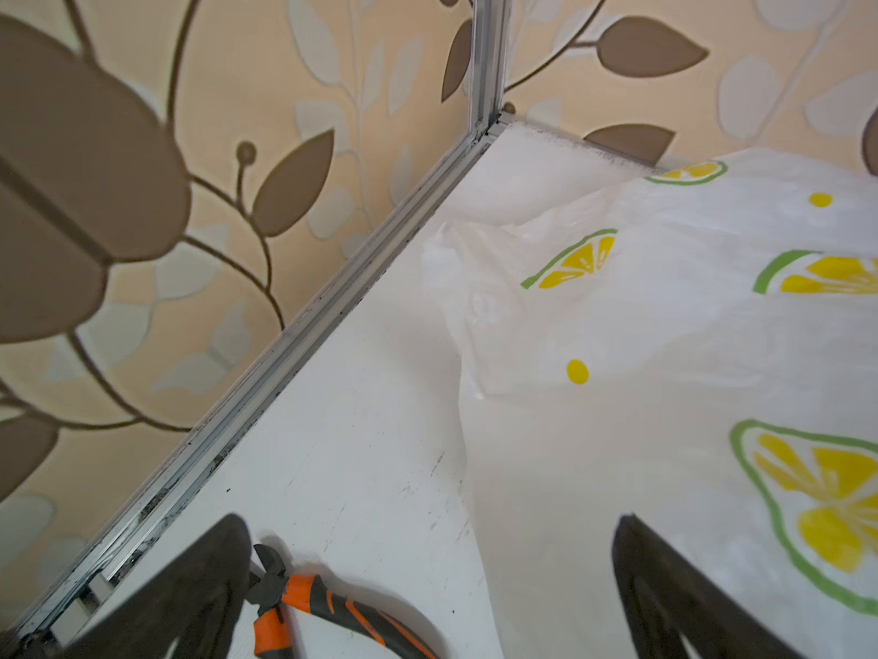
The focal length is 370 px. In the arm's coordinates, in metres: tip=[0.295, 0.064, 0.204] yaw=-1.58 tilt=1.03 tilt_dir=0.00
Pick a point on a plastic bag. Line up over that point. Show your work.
Plastic bag: pixel (767, 284)
Where the gripper would land: (429, 565)
Gap right in the picture ≈ 0.199 m
Gap up in the picture ≈ 0.127 m
Picture right, in the arm's axes = (cos(yaw), sin(yaw)) = (cos(-1.58), sin(-1.58)) = (-0.009, -1.000)
Picture up, in the arm's axes = (-sin(yaw), cos(yaw)) = (1.000, -0.009)
Move = gap right × picture right + gap up × picture up = 0.199 × (-0.009, -1.000) + 0.127 × (1.000, -0.009) = (0.125, -0.200) m
New position = tip + move = (0.295, 0.064) + (0.125, -0.200) = (0.420, -0.136) m
Distance to move = √(0.125² + (-0.200)²) = 0.236 m
Lined up already (within 0.02 m)? 0.236 ≥ 0.02, so no
